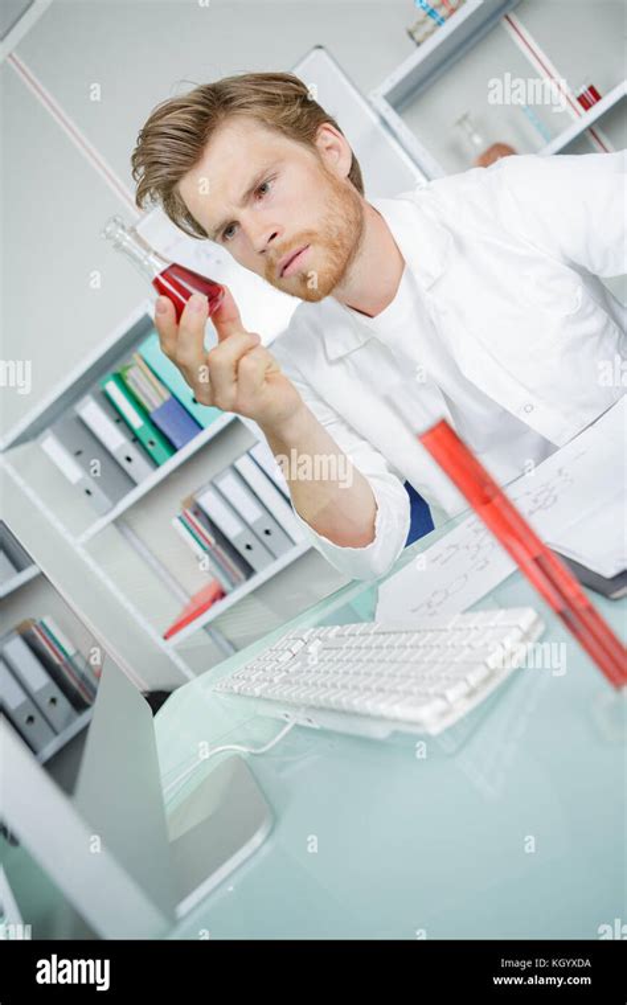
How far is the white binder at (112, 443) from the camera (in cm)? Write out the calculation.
Edge pixels: (83, 399), (148, 477)
Actual size ≈ 30.0 cm
Size in pixels = √((148 − 83)² + (477 − 399)²) = 102 px
Focal length ≈ 820 px
Depth = focal length × actual size / size in pixels = 820 × 30.0 / 102 = 241.2 cm
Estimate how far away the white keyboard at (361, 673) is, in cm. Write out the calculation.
Edge pixels: (217, 687), (524, 658)
Actual size ≈ 23.8 cm
Size in pixels = √((524 − 217)² + (687 − 658)²) = 308 px
Depth = focal length × actual size / size in pixels = 820 × 23.8 / 308 = 63.4 cm
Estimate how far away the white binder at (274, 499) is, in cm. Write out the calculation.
Edge pixels: (238, 458), (305, 540)
Actual size ≈ 30.3 cm
Size in pixels = √((305 − 238)² + (540 − 458)²) = 106 px
Depth = focal length × actual size / size in pixels = 820 × 30.3 / 106 = 234.4 cm
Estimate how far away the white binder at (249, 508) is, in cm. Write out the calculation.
Edge pixels: (221, 475), (285, 553)
Actual size ≈ 29.3 cm
Size in pixels = √((285 − 221)² + (553 − 475)²) = 101 px
Depth = focal length × actual size / size in pixels = 820 × 29.3 / 101 = 237.9 cm
